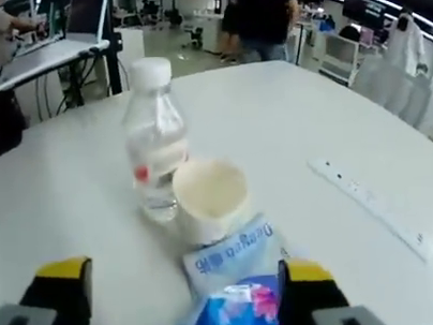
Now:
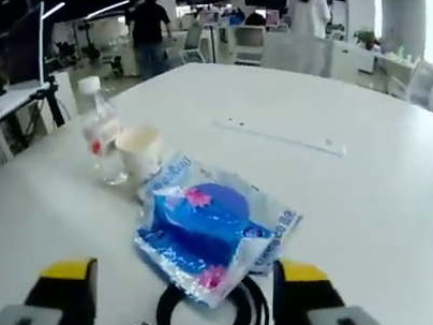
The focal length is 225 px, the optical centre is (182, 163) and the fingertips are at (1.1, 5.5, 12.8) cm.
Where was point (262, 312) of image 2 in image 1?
out of view
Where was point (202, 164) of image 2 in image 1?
[284, 240]
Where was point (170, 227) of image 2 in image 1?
out of view
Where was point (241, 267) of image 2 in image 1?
out of view
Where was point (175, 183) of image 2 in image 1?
[241, 260]
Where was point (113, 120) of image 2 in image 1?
[176, 143]
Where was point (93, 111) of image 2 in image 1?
[151, 115]
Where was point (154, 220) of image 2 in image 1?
[197, 324]
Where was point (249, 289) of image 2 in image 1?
out of view
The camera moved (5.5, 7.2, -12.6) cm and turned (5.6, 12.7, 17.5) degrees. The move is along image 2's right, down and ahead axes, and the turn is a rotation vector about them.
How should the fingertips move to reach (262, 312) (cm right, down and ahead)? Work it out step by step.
Match in image 1: out of view, so can't triangulate
Estimated depth ≈ 17.5 cm
Right of the camera ≈ 7.8 cm
Down from the camera ≈ 14.6 cm
Offset = (right, down, depth) − fingertips = (7.8, 14.6, 17.5) − (1.1, 5.5, 12.8) = (6.7, 9.1, 4.7) cm
Between the fingers? no
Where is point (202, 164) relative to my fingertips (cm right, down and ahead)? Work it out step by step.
Match in image 1: (284, 240)
Lens distortion: large, but it has little effect on this depth
Corrected for the turn = (284, 240) rotated by (-5.6, -12.7, -17.5) degrees = (251, 232)
Disparity in y = 232 − 164 = 68 px
Pixels from centre = 232 − 163 = 69 px
Depth = (focal length × move down − pixels from centre × move ahead) ÷ disparity = (225 × 7.2 − 69 × (-12.6)) ÷ 68 = (1620 − (-869.4)) ÷ 68 = 2489.4 ÷ 68 = 36.6 cm
Right of the camera = (x − centre x) × depth ÷ focal length = (202 − 182) × 36.6 ÷ 225 = 3.3 cm
Down from the camera = (y − centre y) × depth ÷ focal length = (164 − 163) × 36.6 ÷ 225 = 0.2 cm
Offset = (right, down, depth) − fingertips = (3.3, 0.2, 36.6) − (1.1, 5.5, 12.8) = (2.2, -5.3, 23.8) cm
Between the fingers? no
